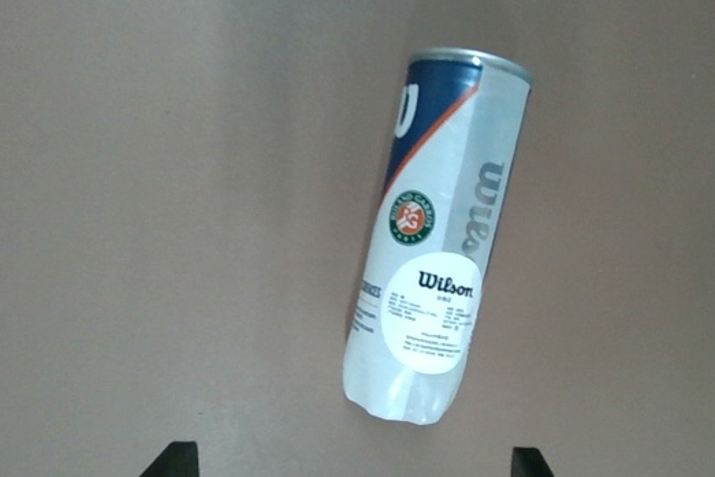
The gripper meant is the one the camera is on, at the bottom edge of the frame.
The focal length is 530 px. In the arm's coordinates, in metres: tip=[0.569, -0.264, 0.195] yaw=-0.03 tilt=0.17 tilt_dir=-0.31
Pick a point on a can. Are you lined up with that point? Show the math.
Can: pixel (464, 97)
Spot straight below the gripper: (324, 327)
Offset right in the image ≈ 0.075 m
Offset up in the image ≈ 0.138 m
Image right, in the arm's axes = (cos(yaw), sin(yaw)) = (cos(-0.03), sin(-0.03)) = (1.000, -0.030)
Image up, in the arm's axes = (-sin(yaw), cos(yaw)) = (0.030, 1.000)
Move = offset right × image right + offset up × image up = 0.075 × (1.000, -0.030) + 0.138 × (0.030, 1.000) = (0.079, 0.136) m
New position = tip + move = (0.569, -0.264) + (0.079, 0.136) = (0.648, -0.128) m
Length of the move = √(0.079² + 0.136²) = 0.157 m
Lined up (within 0.02 m)? 0.157 ≥ 0.02, so no
